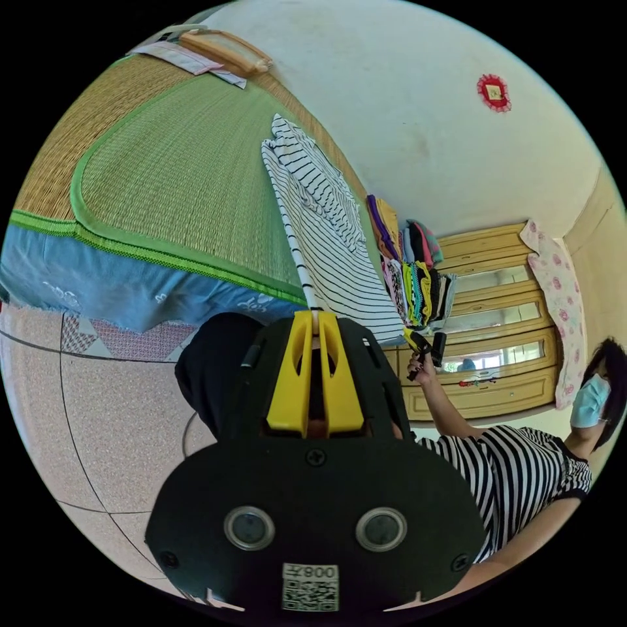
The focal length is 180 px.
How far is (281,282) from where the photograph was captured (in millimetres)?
398

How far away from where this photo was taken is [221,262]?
276mm

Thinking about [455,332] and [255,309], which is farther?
[455,332]

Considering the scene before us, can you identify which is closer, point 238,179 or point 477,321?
point 238,179

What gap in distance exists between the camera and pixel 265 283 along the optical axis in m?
0.356

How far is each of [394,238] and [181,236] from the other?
1.470 m

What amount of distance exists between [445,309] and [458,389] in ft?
3.838

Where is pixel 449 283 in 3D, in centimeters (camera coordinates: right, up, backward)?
(152.0, 40.9, -173.5)

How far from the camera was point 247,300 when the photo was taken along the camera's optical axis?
1.218 feet

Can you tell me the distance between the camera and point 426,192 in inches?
57.86

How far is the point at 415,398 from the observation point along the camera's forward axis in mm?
2257

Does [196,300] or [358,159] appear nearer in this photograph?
[196,300]

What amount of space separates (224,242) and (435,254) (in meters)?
2.284

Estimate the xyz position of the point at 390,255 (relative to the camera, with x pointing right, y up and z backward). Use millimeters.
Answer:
(664, 556, -1476)

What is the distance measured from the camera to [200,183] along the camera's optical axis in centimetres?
24.8

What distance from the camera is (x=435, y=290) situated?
5.733 ft

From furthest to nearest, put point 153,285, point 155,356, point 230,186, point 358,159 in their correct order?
point 358,159 → point 155,356 → point 230,186 → point 153,285

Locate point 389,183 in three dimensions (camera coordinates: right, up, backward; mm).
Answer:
(734, 1338, -1429)

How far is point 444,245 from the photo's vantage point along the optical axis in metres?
2.133

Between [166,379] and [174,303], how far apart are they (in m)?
0.670

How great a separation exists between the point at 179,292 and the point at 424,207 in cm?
244.1

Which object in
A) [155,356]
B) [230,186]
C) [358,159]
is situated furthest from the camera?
[358,159]

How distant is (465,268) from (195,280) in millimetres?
2837
